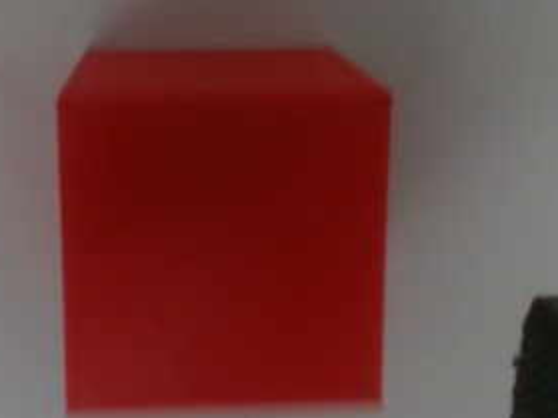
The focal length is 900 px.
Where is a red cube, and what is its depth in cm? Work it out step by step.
Location: (225, 147)
Opposite edges: (63, 232), (385, 229)
Apparent size = sqrt((385 - 63)^2 + (232 - 229)^2) = 322 px
True size: about 4.7 cm
Depth = focal length * true size / apparent size = 900 * 4.7 / 322 = 13.1 cm
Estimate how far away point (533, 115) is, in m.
0.180
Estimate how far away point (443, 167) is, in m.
0.181
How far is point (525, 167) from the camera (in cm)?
18.2
